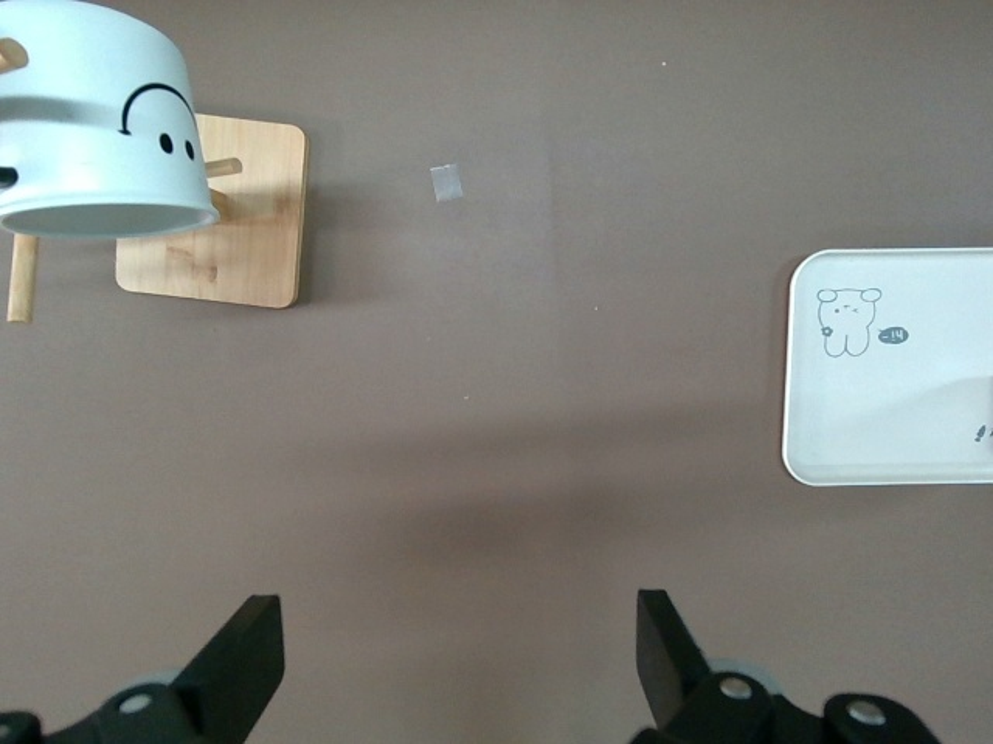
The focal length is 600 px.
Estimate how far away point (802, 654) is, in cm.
59.4
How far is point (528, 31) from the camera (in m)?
0.52
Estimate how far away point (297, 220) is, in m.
0.53
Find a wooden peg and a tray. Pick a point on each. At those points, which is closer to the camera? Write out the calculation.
Wooden peg: at (25, 244), depth ~ 31.0 cm
Tray: at (891, 324), depth ~ 55.0 cm
Depths: 31.0 < 55.0
Closer: wooden peg
